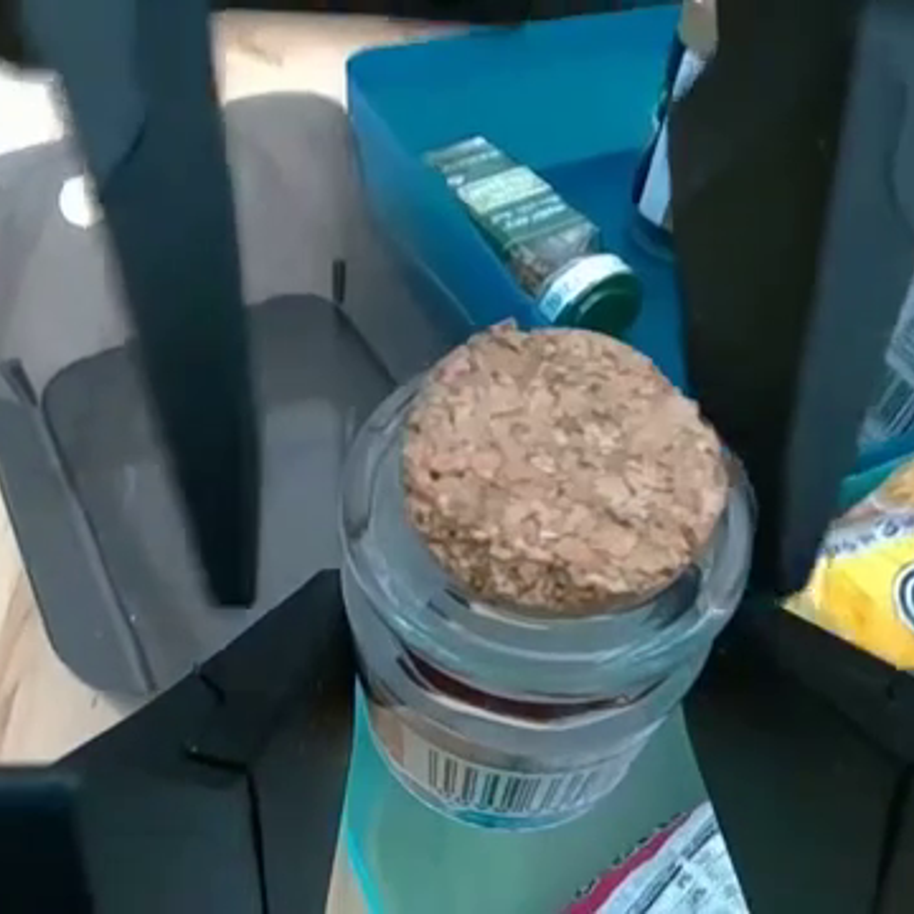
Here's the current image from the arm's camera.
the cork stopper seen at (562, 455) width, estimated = 2.6 cm
